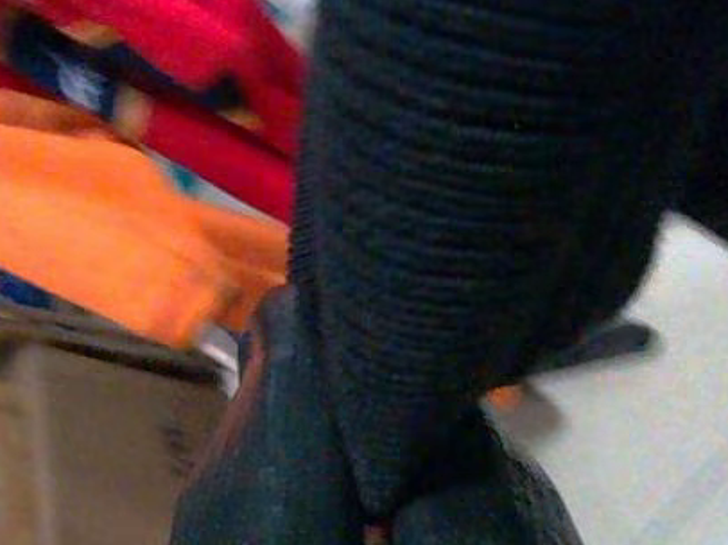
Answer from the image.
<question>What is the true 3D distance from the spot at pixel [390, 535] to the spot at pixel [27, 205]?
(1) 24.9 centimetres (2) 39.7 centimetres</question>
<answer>(2)</answer>
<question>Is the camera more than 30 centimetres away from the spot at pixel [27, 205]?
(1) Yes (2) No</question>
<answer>(1)</answer>
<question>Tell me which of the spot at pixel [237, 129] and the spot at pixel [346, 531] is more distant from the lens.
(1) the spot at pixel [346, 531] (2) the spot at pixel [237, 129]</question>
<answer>(2)</answer>
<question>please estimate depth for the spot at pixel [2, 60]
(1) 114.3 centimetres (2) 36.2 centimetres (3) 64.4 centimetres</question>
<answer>(3)</answer>
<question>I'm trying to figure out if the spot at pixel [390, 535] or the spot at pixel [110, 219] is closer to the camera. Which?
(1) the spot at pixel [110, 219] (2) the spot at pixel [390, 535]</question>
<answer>(2)</answer>
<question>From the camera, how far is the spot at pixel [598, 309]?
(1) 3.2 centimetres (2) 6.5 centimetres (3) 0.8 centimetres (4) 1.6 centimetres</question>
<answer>(2)</answer>
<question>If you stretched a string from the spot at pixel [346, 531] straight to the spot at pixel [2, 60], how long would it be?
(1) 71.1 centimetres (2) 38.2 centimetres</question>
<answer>(1)</answer>
